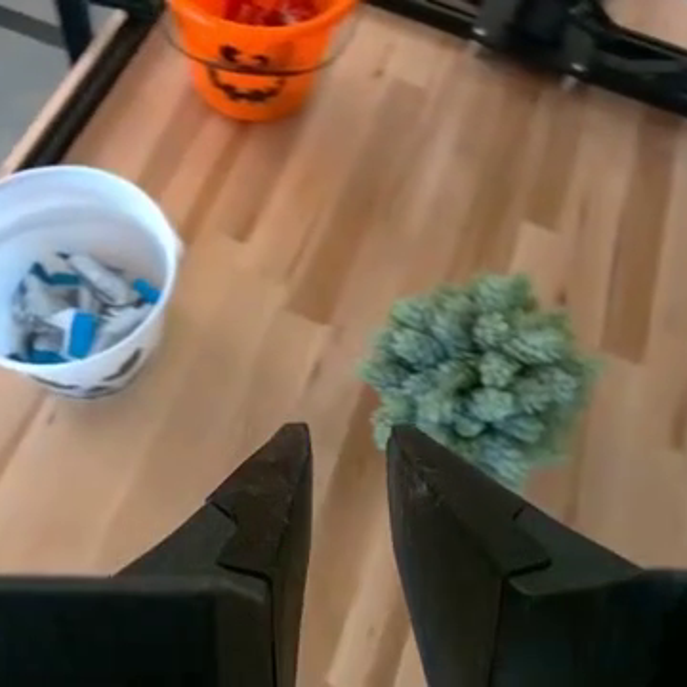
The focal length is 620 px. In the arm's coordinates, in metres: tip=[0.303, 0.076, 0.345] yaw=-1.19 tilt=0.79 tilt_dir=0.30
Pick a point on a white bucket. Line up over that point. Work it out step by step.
White bucket: at (67, 208)
Where the gripper would land: (275, 592)
Error right in the image ~ -0.154 m
Error up in the image ~ 0.247 m
Image right, in the arm's axes = (cos(yaw), sin(yaw)) = (cos(-1.19), sin(-1.19)) = (0.372, -0.928)
Image up, in the arm's axes = (-sin(yaw), cos(yaw)) = (0.928, 0.372)
Move = error right * image right + error up * image up = -0.154 * (0.372, -0.928) + 0.247 * (0.928, 0.372) = (0.172, 0.235) m
New position = tip + move = (0.303, 0.076) + (0.172, 0.235) = (0.475, 0.311) m
Length of the move = sqrt(0.172**2 + 0.235**2) = 0.291 m
Already lined up (within 0.02 m)? 0.291 >= 0.02, so no
